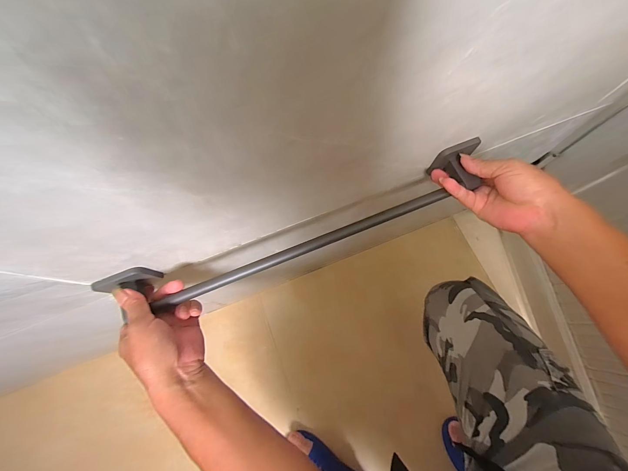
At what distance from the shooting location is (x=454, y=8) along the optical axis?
0.530 ft

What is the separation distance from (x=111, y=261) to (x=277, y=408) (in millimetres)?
565

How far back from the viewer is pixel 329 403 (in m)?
0.690

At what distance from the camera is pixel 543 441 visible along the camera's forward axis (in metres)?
0.351

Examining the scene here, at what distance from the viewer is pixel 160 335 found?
0.946 feet

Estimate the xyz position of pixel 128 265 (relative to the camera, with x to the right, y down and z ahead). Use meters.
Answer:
(-0.213, 0.034, 0.310)

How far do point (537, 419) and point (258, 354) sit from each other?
1.880 feet

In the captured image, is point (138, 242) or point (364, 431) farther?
point (364, 431)

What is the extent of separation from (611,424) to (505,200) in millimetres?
599

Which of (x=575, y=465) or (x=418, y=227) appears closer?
(x=575, y=465)

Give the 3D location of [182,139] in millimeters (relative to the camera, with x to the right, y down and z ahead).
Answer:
(-83, -61, 169)

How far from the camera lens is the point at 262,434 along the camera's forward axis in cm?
28.5

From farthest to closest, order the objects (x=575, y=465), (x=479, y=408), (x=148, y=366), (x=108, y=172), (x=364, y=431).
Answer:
(x=364, y=431) > (x=479, y=408) > (x=575, y=465) > (x=148, y=366) > (x=108, y=172)

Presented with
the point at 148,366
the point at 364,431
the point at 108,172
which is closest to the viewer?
the point at 108,172

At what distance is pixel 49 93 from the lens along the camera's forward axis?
0.403 ft

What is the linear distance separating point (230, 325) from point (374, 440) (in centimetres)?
45.8

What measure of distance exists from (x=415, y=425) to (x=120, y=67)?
0.835 m

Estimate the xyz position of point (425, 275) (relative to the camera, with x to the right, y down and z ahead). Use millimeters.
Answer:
(309, 111, 750)

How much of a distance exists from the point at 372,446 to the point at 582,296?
60.1cm

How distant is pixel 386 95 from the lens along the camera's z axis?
0.673 ft

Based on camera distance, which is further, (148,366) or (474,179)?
(474,179)

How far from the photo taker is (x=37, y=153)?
0.480 feet

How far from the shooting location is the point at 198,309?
34.3cm
